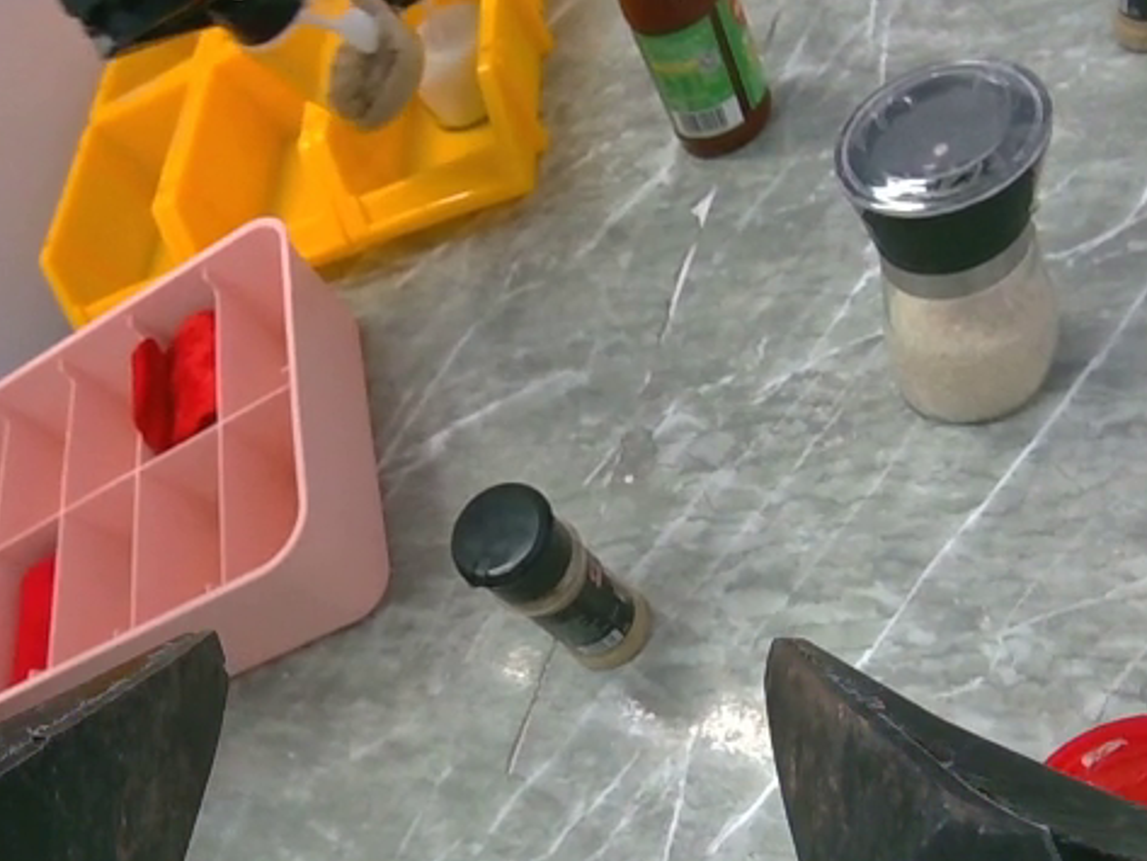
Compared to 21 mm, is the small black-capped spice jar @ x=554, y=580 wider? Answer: Yes
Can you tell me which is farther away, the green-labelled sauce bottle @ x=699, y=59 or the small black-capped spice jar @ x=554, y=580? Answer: It's the green-labelled sauce bottle.
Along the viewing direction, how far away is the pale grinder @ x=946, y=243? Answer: That's 298 mm.
